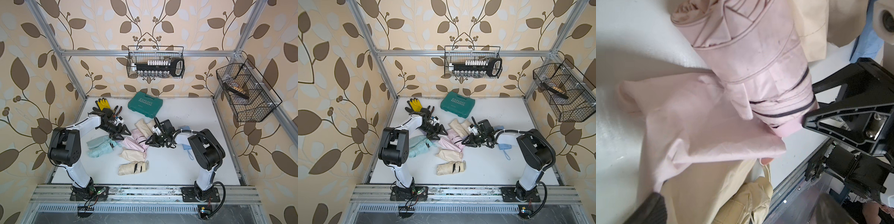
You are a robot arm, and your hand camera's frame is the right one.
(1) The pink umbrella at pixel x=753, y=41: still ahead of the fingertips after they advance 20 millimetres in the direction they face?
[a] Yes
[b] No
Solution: a
